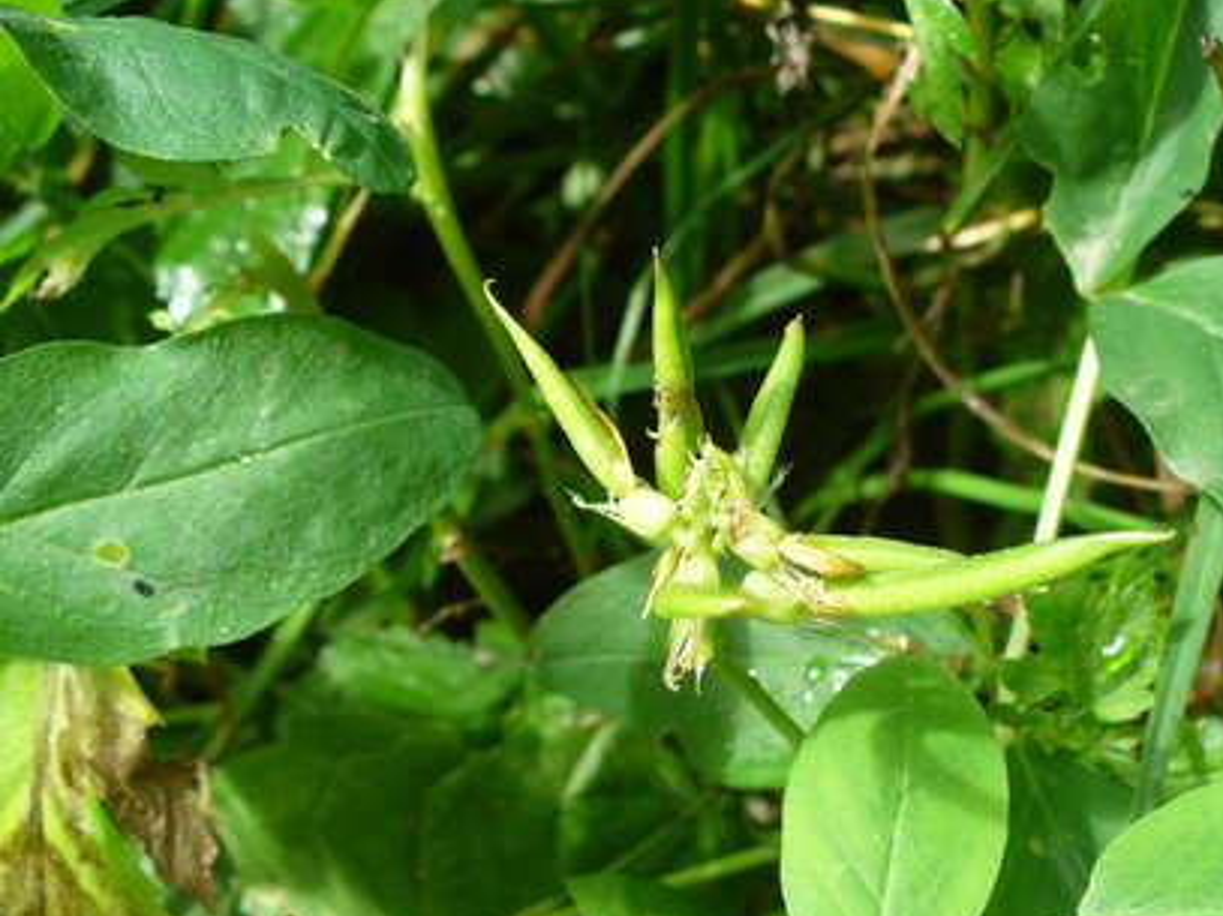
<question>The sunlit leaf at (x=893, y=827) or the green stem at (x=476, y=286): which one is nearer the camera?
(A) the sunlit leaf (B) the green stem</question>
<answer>A</answer>
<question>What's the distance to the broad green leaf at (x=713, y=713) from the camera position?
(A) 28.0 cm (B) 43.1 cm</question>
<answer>A</answer>
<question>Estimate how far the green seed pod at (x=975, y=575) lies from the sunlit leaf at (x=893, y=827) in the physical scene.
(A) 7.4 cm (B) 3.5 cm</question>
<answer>B</answer>
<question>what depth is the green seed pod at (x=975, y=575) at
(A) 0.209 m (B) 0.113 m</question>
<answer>A</answer>
